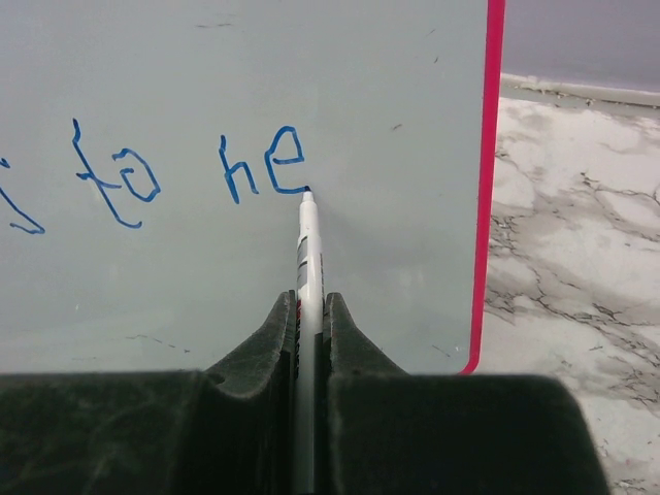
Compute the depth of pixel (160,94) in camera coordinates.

164 millimeters

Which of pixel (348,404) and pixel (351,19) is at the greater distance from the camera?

Pixel (351,19)

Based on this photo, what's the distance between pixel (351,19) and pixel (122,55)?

90 millimeters

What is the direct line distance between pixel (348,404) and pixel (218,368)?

55 millimeters

